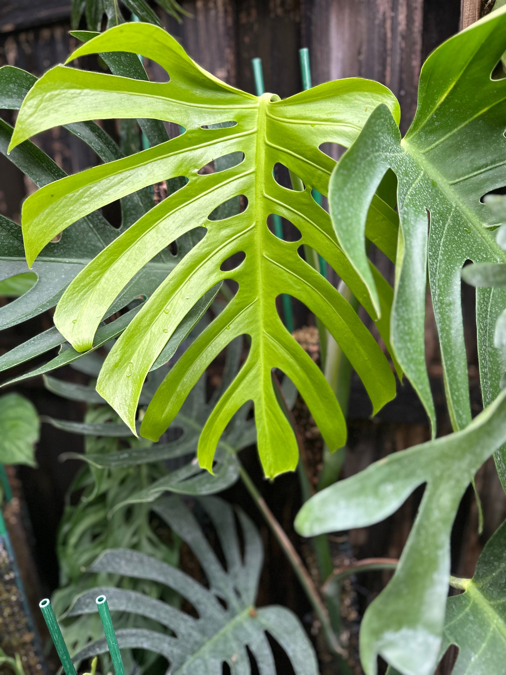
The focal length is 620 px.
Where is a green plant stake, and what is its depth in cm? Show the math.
Location: (273, 217)
Opposite edges: (257, 57), (291, 332)
Span in pixels = sqrt((291 - 257)^2 + (332 - 57)^2) = 277 px
Actual span ≈ 36.1 cm
Depth = focal length * actual span / span in pixels = 620 * 36.1 / 277 = 80.8 cm
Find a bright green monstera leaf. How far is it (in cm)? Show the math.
Location: (223, 240)
Opposite edges: (118, 27), (294, 466)
Span in pixels = sqrt((294 - 118)^2 + (466 - 27)^2) = 473 px
Actual span ≈ 42.0 cm
Depth = focal length * actual span / span in pixels = 620 * 42.0 / 473 = 55.1 cm
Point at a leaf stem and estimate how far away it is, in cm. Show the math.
Location: (294, 563)
Opposite edges: (240, 464), (344, 657)
Span in pixels = sqrt((344 - 240)^2 + (657 - 464)^2) = 219 px
Actual span ≈ 28.8 cm
Depth = focal length * actual span / span in pixels = 620 * 28.8 / 219 = 81.5 cm
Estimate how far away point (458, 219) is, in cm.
53.5
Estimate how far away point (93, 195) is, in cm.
53.3
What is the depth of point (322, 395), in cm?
61.0
